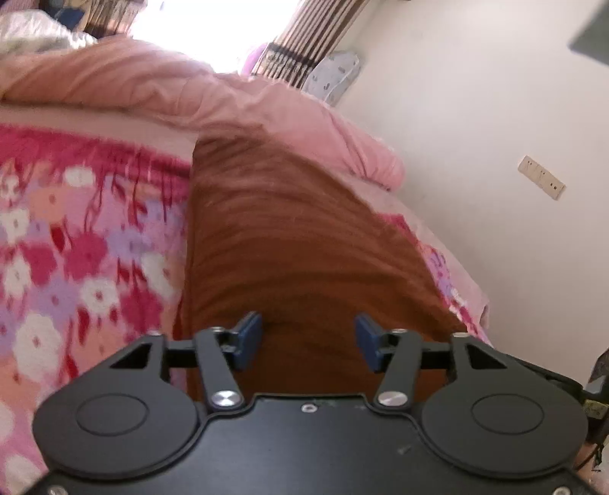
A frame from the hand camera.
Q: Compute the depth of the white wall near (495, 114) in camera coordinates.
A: Seen from the camera, the white wall near (495, 114) lies at a depth of 1111 mm.
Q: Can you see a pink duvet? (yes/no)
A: yes
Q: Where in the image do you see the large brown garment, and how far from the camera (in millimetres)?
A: (297, 244), 207 mm
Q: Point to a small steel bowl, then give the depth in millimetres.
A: I can't answer that: there isn't a small steel bowl in the photo.
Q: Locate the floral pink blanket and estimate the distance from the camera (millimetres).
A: (76, 244), 197 mm
